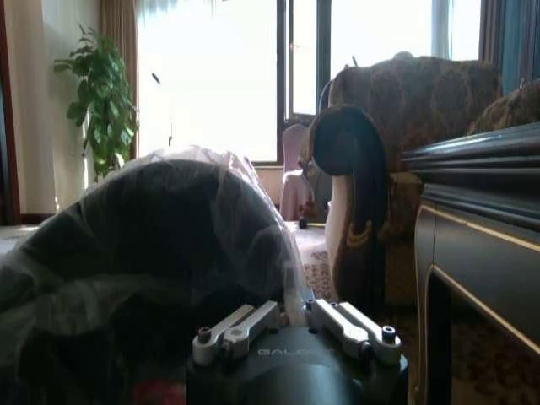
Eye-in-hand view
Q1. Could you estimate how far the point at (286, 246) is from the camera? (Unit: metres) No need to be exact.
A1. approx. 0.21 metres

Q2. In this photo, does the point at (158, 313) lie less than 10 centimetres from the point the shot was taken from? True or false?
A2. false

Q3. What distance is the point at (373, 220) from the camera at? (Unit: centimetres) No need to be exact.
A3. approx. 109 centimetres

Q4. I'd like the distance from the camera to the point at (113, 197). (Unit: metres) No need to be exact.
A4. approx. 0.20 metres

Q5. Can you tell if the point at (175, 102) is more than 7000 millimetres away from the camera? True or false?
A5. false

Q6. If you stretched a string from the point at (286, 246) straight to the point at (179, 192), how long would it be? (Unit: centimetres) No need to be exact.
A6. approx. 9 centimetres

